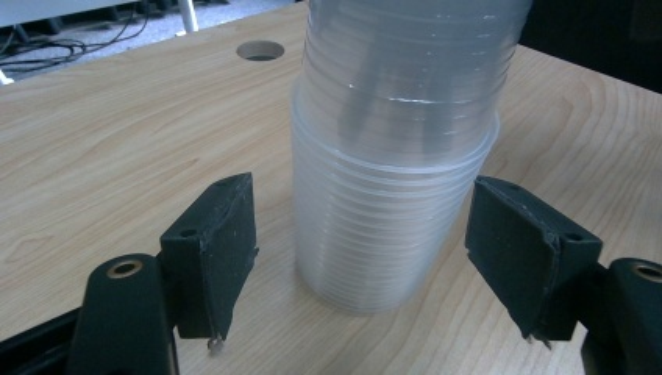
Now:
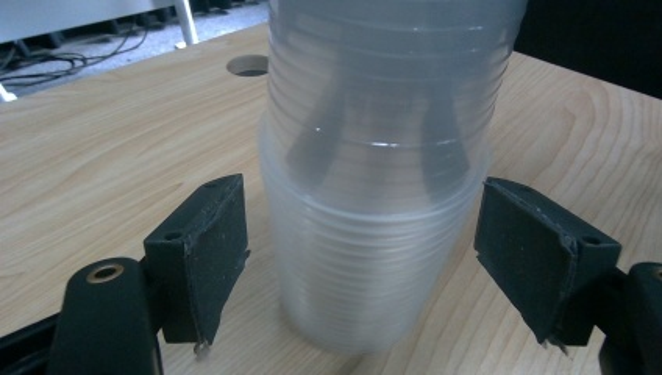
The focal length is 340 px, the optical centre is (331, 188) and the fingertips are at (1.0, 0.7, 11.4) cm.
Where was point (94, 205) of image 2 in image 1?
[114, 177]
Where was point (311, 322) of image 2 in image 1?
[326, 280]
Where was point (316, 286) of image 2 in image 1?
[335, 239]
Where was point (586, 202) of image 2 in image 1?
[580, 184]
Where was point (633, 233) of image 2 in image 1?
[623, 213]
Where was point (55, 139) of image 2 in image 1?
[73, 115]
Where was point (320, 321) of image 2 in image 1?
[335, 278]
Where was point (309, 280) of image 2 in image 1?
[329, 234]
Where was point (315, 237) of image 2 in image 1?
[339, 188]
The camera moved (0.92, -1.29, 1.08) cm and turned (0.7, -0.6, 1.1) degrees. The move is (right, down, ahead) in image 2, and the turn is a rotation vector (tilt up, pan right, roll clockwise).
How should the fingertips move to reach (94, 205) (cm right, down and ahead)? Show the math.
Same point in image 1: (114, 177)
Lens distortion: small
With the camera's turn undone = (114, 177) rotated by (-0.7, 0.6, -1.1) degrees = (119, 185)
Parallax in x = 119 - 94 = 25 px
Pixels from centre = 119 - 331 = -212 px
Depth = (focal length * move right - pixels from centre * move ahead) / parallax = (340 * 0.92 - (-212) * 1.08) / 25 = (312.8 - (-228.96)) / 25 = 541.76 / 25 = 21.7 cm
Right of the camera: about -15.3 cm
Down from the camera: about 1.1 cm
Offset = (right, down, depth) - fingertips = (-15.3, 1.1, 21.7) - (1.0, 0.7, 11.4) = (-16.3, 0.4, 10.3) cm
If I closed now, would that point be between the fingertips? no
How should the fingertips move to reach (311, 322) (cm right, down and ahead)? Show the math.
Same point in image 1: (326, 280)
Lens distortion: small
With the camera's turn undone = (326, 280) rotated by (-0.7, 0.6, -1.1) degrees = (331, 285)
Parallax in y = 285 - 322 = -37 px
Pixels from centre = 285 - 188 = 97 px
Depth = (focal length * move down - pixels from centre * move ahead) / parallax = (340 * (-1.29) - 97 * 1.08) / (-37) = (-438.6 - 104.76) / (-37) = -543.36 / (-37) = 14.7 cm
Right of the camera = (x - centre x) * depth / focal length = (311 - 331) * 14.7 / 340 = -0.9 cm
Down from the camera = (y - centre y) * depth / focal length = (322 - 188) * 14.7 / 340 = 5.8 cm
Offset = (right, down, depth) - fingertips = (-0.9, 5.8, 14.7) - (1.0, 0.7, 11.4) = (-1.9, 5.1, 3.3) cm
If I closed now, would that point be between the fingertips? no
